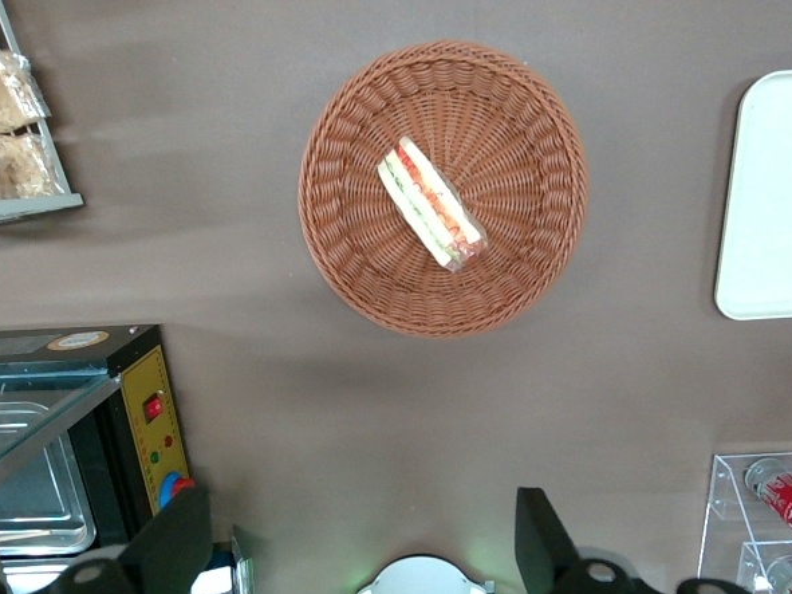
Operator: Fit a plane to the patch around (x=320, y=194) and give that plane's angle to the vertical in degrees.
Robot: 32°
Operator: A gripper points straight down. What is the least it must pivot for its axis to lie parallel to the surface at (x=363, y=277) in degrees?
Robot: 36°
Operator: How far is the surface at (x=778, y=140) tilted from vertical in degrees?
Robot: 90°
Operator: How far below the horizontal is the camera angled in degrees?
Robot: 75°
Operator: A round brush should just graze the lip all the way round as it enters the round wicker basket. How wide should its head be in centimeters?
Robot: 27 centimetres
